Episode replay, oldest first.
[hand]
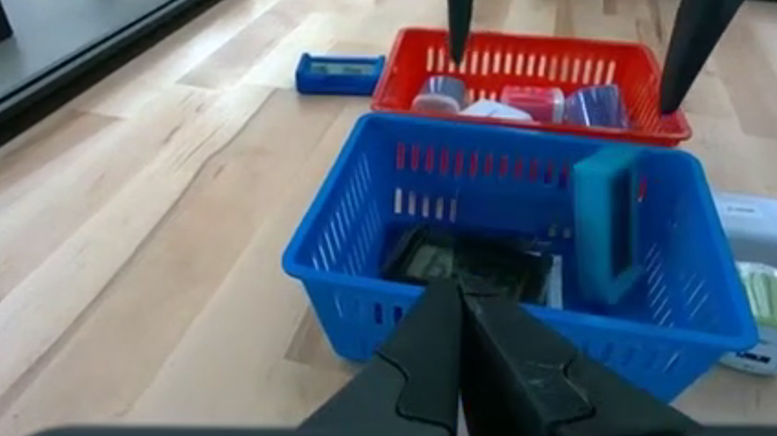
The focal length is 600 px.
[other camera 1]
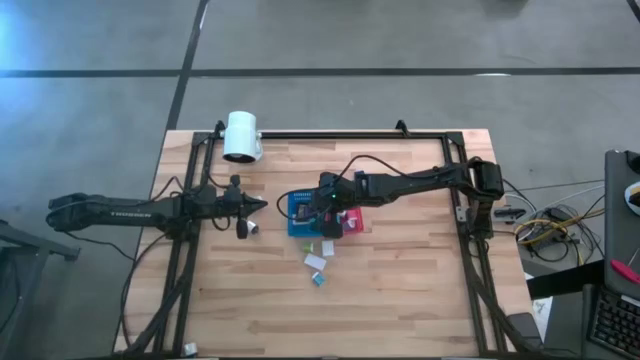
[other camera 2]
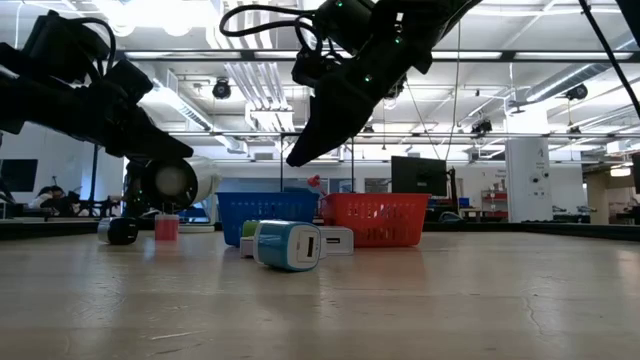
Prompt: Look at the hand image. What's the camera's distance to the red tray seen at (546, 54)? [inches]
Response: Looks like 14.4 in.

